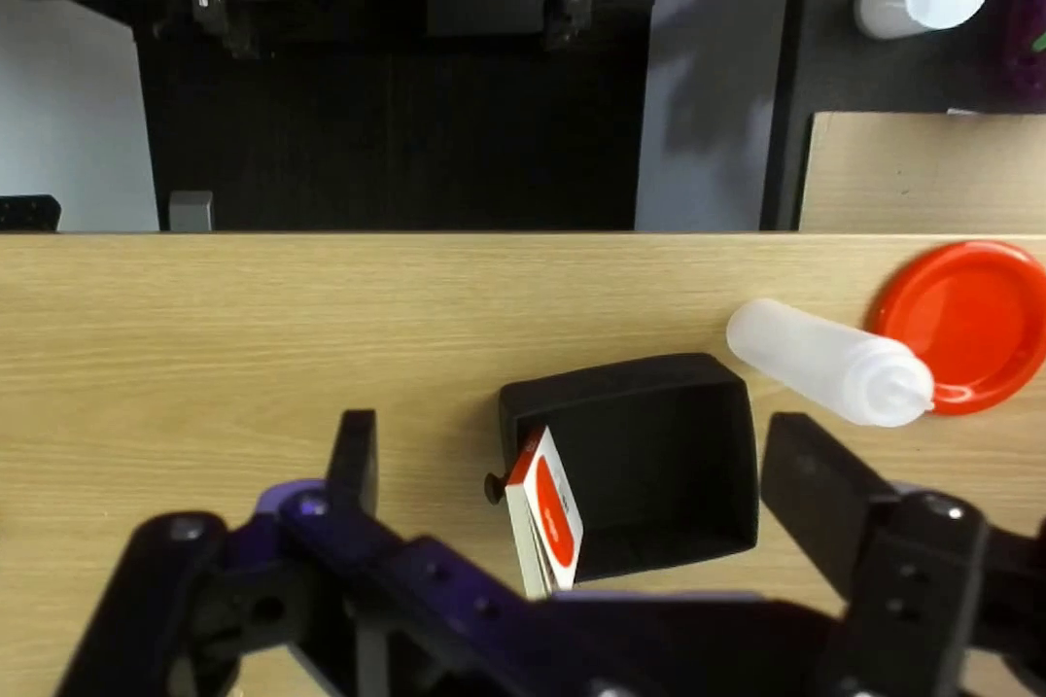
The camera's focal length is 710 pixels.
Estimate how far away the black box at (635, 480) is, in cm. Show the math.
Physical size ≈ 15.3 cm
Edge pixels: (614, 363), (651, 568)
Size in the image = √((651 - 614)² + (568 - 363)²) = 208 px
Depth = focal length × physical size / size in the image = 710 × 15.3 / 208 = 52.2 cm
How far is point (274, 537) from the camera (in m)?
0.112
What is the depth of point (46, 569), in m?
0.579
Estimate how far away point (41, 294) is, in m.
0.525
